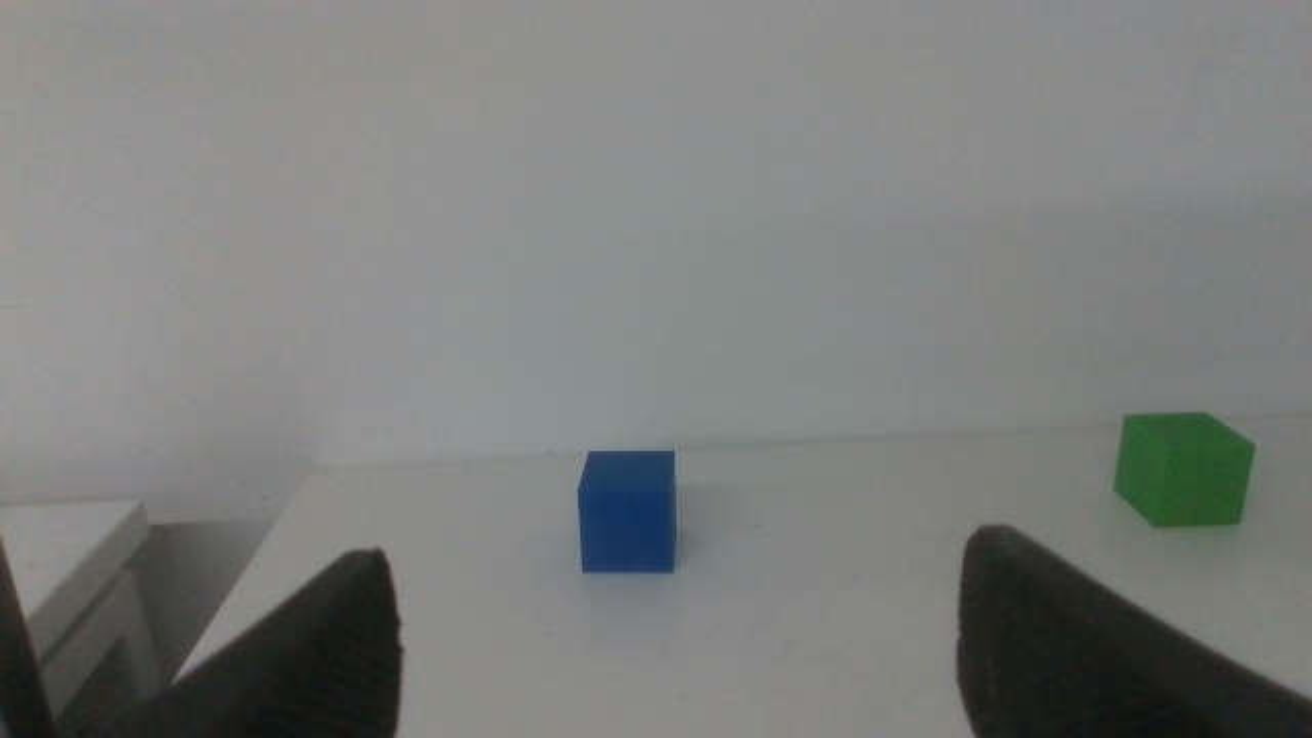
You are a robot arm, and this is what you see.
(1) Looking at the blue cube @ (628, 511), how wide is it, in centimeters?
Solution: 5.2cm
(2) Please report the distance between the lens and the green cube @ (1185, 470). Use centimeters.
Solution: 52.8cm
